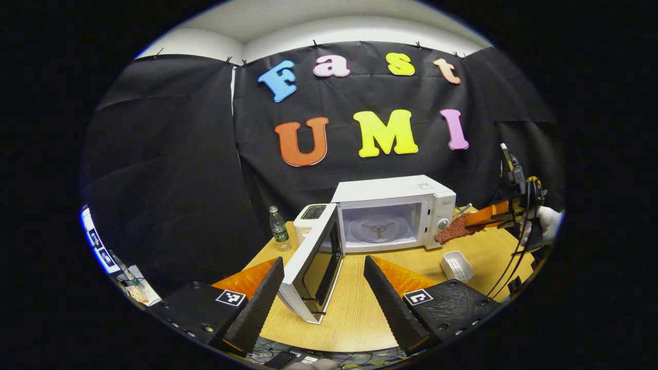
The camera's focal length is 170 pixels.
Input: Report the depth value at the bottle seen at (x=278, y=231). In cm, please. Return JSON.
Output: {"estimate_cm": 58.6}
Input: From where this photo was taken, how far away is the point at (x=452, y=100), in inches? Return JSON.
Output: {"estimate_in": 25.5}
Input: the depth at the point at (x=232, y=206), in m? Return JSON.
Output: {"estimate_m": 0.826}
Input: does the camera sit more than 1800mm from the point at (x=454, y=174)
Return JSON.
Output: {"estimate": false}
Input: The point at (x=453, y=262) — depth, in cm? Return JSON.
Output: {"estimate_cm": 36.3}
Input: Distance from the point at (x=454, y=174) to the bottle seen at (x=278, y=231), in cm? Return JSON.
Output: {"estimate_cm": 100.7}
